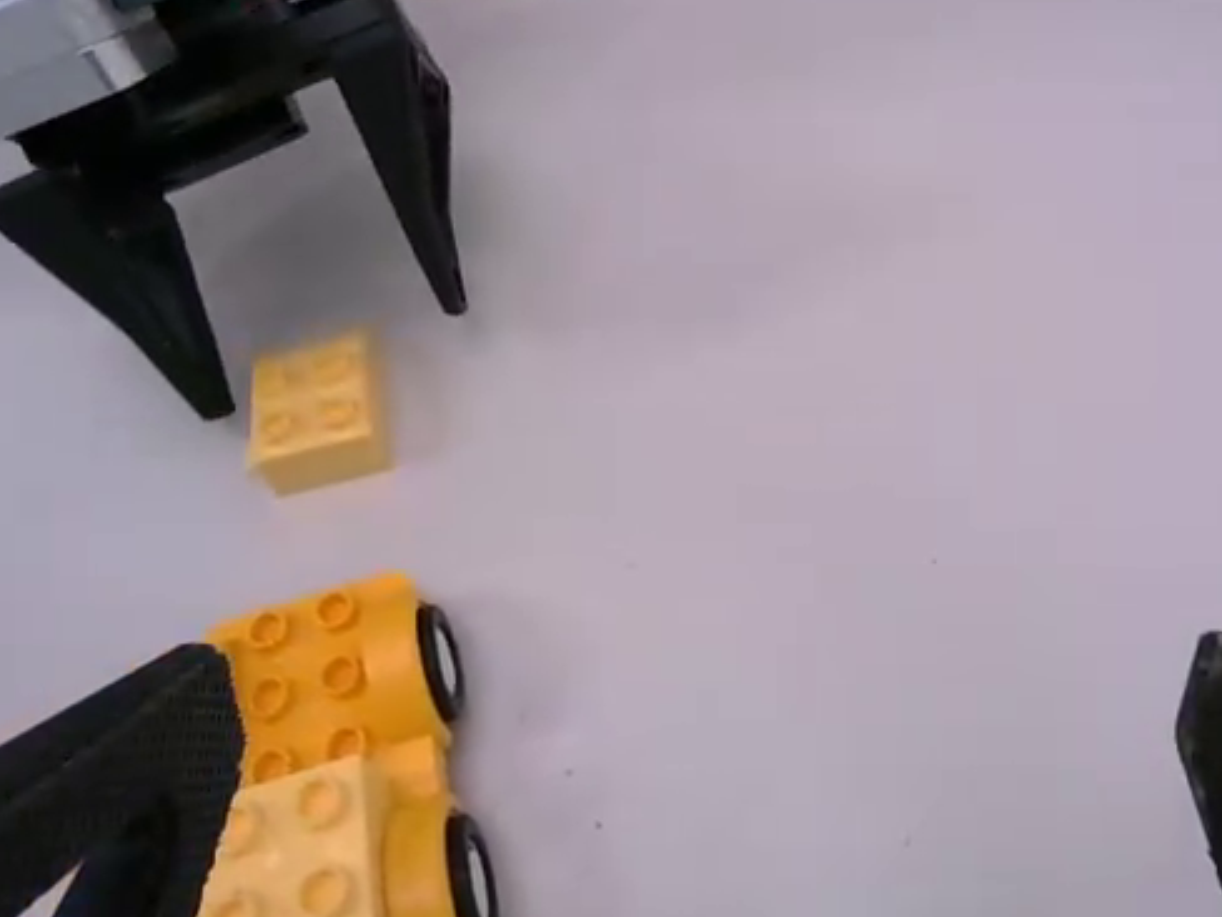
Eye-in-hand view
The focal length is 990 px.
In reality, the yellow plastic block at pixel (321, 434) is 1.4 inches wide.
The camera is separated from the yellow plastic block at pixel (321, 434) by 10.3 inches.
